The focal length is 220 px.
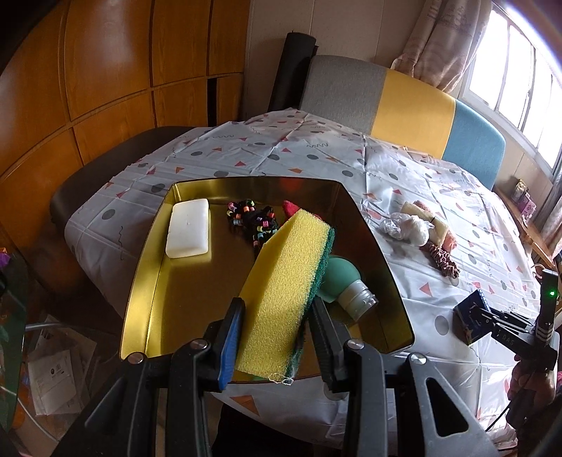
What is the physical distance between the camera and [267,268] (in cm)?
11.9

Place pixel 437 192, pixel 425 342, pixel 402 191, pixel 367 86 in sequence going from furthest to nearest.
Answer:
1. pixel 367 86
2. pixel 437 192
3. pixel 402 191
4. pixel 425 342

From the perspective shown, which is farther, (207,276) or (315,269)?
(207,276)

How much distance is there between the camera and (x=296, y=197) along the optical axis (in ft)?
1.157

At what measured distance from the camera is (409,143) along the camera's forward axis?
797mm

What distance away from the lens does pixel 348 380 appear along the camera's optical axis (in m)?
0.061

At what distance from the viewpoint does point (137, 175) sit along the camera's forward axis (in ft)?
1.334

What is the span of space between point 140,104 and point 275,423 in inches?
40.19

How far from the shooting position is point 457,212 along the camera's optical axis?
1.543ft

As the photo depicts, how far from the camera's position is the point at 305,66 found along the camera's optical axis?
84.2 cm

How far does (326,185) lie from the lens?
34.0 cm

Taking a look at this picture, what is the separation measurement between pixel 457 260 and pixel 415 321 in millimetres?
218

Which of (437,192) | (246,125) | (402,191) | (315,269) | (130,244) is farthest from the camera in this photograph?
(246,125)

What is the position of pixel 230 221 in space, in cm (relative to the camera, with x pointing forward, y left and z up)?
(29.7, 6.4, 3.4)

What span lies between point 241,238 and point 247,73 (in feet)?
4.593

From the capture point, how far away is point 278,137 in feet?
1.899

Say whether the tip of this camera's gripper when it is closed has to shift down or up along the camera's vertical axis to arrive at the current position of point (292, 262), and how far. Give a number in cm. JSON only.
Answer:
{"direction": "up", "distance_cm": 2.6}

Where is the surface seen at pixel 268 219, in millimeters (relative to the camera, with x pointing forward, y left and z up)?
(273, 10, 34)

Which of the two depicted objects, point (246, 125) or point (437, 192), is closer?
point (437, 192)

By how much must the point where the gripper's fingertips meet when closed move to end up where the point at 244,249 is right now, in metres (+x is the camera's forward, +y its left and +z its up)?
(0.158, 0.042, 0.030)

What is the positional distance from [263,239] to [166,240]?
0.140 metres

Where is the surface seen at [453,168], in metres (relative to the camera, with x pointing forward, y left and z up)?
(0.651, -0.765, 0.335)

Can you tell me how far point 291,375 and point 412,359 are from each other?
5.6 centimetres

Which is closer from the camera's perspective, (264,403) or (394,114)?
(264,403)

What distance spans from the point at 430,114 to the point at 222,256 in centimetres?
107.7

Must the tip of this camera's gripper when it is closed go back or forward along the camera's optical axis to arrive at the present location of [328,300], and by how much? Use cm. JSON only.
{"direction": "forward", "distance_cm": 9.2}

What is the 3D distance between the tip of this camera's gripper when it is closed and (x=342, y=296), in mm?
115
